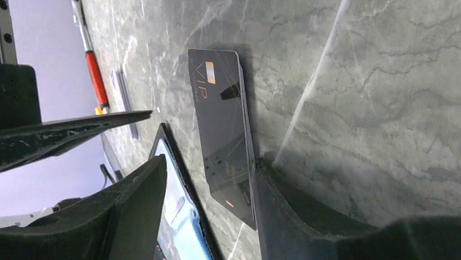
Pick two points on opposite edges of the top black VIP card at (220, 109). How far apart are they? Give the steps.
Actual size ≈ 9.3 cm
Endpoints: (212, 51), (237, 216)
Apparent size = √((237 − 212)² + (216 − 51)²) = 167 px
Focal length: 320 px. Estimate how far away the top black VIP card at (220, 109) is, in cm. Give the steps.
Distance from the camera = focal length × actual size ÷ apparent size = 320 × 9.3 ÷ 167 = 17.8 cm
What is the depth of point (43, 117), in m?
0.742
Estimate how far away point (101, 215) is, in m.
0.079
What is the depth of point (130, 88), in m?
0.372
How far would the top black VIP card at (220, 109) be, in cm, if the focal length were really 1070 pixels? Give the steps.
Distance from the camera = focal length × actual size ÷ apparent size = 1070 × 9.3 ÷ 167 = 59.6 cm
